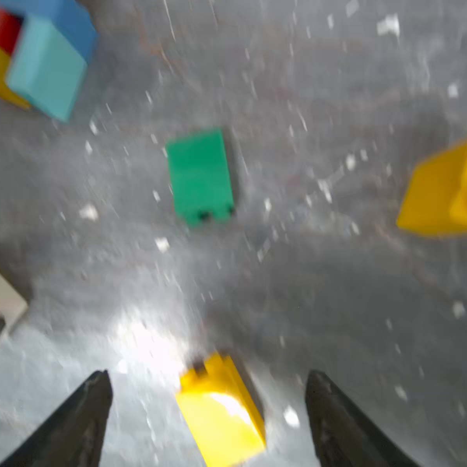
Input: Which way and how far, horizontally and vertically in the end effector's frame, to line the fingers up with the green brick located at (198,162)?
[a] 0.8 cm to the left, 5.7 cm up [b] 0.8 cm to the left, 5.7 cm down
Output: [a] 0.8 cm to the left, 5.7 cm up
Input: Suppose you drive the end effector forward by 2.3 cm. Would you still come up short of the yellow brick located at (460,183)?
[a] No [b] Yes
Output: [b] Yes
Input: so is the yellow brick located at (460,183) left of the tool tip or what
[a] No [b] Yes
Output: [a] No
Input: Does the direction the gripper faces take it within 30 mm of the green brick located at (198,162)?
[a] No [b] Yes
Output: [a] No
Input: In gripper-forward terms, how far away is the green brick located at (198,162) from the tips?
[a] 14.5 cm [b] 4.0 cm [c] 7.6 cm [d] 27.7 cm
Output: [c] 7.6 cm
